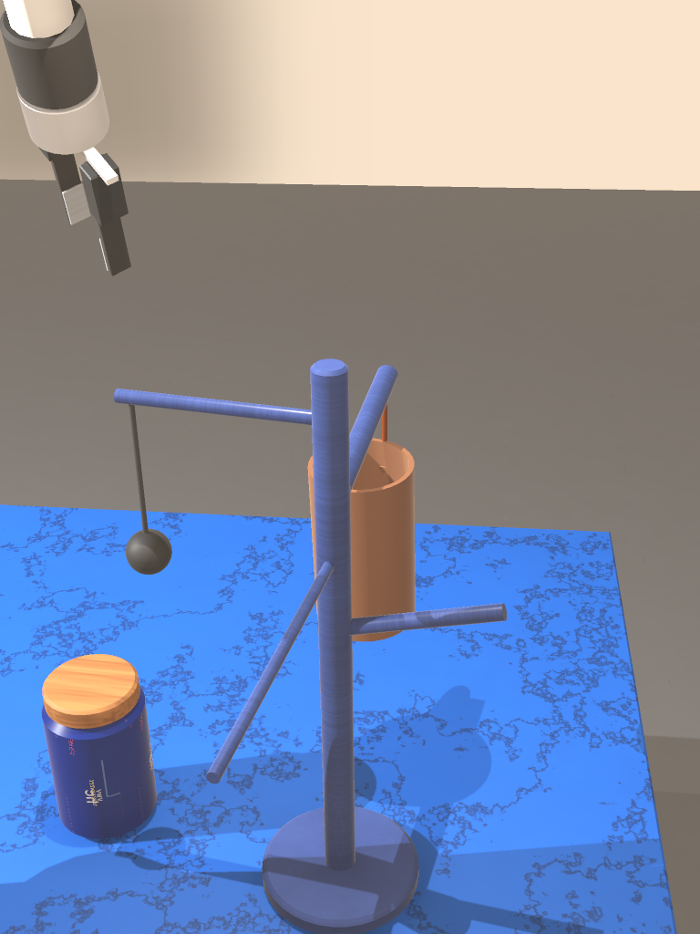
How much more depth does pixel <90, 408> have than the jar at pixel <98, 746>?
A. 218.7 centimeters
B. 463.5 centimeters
A
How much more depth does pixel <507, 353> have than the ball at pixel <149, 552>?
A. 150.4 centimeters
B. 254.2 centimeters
B
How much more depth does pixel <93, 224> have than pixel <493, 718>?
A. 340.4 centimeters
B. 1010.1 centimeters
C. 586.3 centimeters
A
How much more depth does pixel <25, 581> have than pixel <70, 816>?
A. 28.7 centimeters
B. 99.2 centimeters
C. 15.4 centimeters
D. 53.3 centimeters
A
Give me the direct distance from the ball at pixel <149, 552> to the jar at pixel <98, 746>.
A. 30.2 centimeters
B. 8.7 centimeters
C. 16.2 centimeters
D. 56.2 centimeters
C
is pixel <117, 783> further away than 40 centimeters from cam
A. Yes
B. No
A
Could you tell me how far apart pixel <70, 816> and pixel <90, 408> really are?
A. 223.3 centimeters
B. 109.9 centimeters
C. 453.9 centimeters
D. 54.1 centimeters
A
